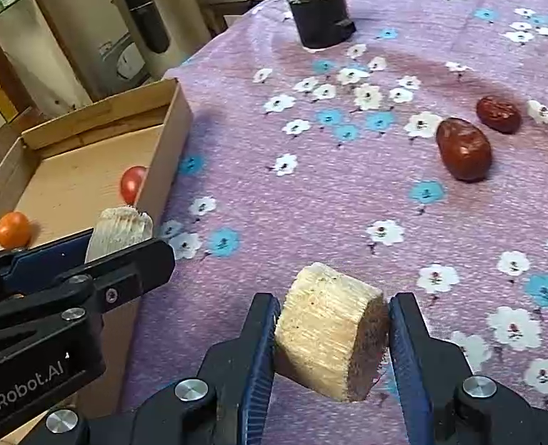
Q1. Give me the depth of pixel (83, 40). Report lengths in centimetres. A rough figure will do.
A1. about 193 centimetres

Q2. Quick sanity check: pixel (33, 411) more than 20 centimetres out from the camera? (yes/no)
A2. no

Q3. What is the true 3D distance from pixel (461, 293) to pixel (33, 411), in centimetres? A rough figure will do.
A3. about 19 centimetres

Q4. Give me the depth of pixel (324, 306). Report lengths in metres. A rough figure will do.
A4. about 0.10 metres

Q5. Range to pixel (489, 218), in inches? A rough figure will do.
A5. about 9 inches

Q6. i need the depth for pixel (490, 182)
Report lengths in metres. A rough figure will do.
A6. about 0.24 metres

